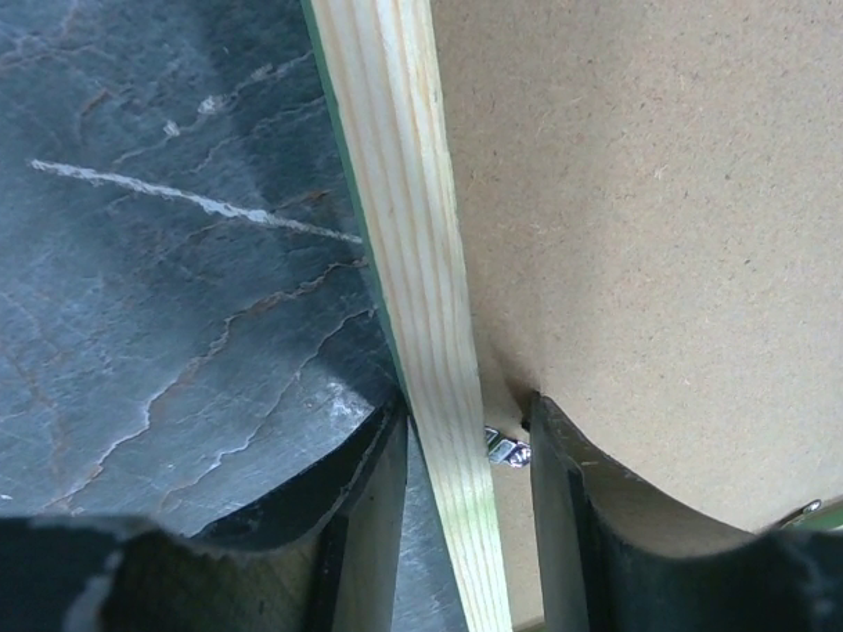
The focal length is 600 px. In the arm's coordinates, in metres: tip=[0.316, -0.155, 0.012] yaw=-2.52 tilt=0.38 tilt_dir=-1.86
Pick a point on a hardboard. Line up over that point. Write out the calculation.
Hardboard: pixel (753, 172)
Where the gripper would land: (468, 408)
Offset right in the picture ≈ 0.069 m
Offset up in the picture ≈ 0.052 m
Picture right, in the arm's axes = (cos(yaw), sin(yaw)) = (cos(-2.52), sin(-2.52)) = (-0.813, -0.582)
Picture up, in the arm's axes = (-sin(yaw), cos(yaw)) = (0.582, -0.813)
Move = offset right · picture right + offset up · picture up = 0.069 · (-0.813, -0.582) + 0.052 · (0.582, -0.813) = (-0.026, -0.082) m
New position = tip + move = (0.316, -0.155) + (-0.026, -0.082) = (0.290, -0.237) m
Distance to move = √((-0.026)² + (-0.082)²) = 0.086 m
Lined up already (within 0.02 m)? 0.086 ≥ 0.02, so no
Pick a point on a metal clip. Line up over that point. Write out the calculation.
Metal clip: pixel (508, 452)
Where the gripper would land: (468, 408)
Offset right in the picture ≈ 0.013 m
Offset up in the picture ≈ -0.025 m
Picture right, in the arm's axes = (cos(yaw), sin(yaw)) = (cos(-2.52), sin(-2.52)) = (-0.813, -0.582)
Picture up, in the arm's axes = (-sin(yaw), cos(yaw)) = (0.582, -0.813)
Move = offset right · picture right + offset up · picture up = 0.013 · (-0.813, -0.582) + (-0.025) · (0.582, -0.813) = (-0.025, 0.013) m
New position = tip + move = (0.316, -0.155) + (-0.025, 0.013) = (0.291, -0.142) m
Distance to move = √((-0.025)² + 0.013²) = 0.028 m
Lined up already (within 0.02 m)? 0.028 ≥ 0.02, so no
